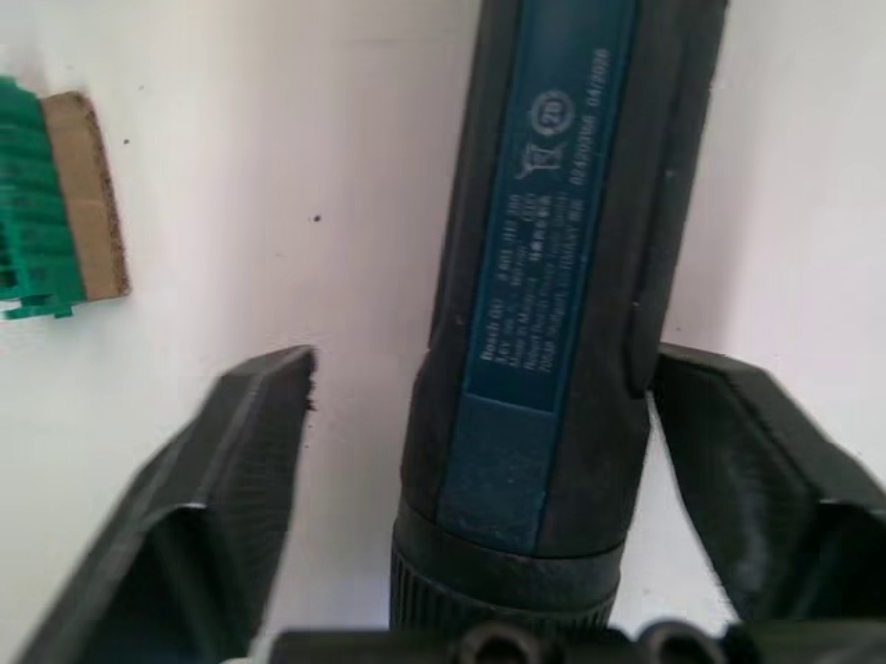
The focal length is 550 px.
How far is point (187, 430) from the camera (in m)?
0.070
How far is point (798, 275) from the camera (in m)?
0.090
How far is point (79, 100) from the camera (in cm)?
10.6
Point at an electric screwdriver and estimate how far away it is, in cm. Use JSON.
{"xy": [589, 93], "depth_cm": 6.9}
